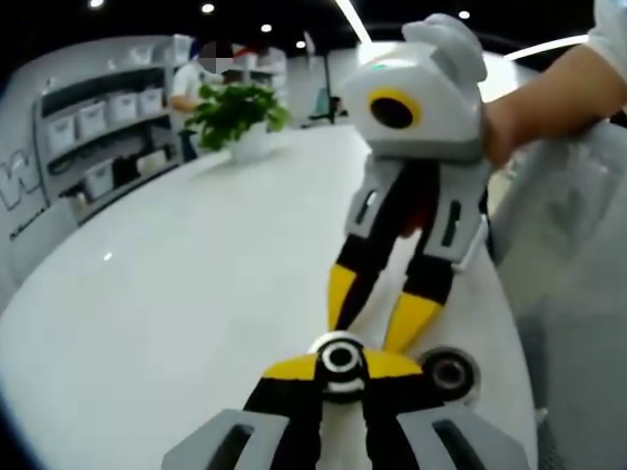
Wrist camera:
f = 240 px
Depth-wise, which is further back, point <482, 381> or point <389, 265>?
Answer:
point <389, 265>
How far from point <389, 265> is point <482, 381>? Round it. Spell it out.
Answer:
thirteen centimetres
Depth-wise, point <300, 105> or point <231, 332>: which comes first?
Answer:
point <231, 332>
Which is the far one, point <525, 195> or point <415, 101>?
Answer:
point <525, 195>
i need the depth for point <425, 142>
Round it. Spell it out.
Answer:
eleven centimetres
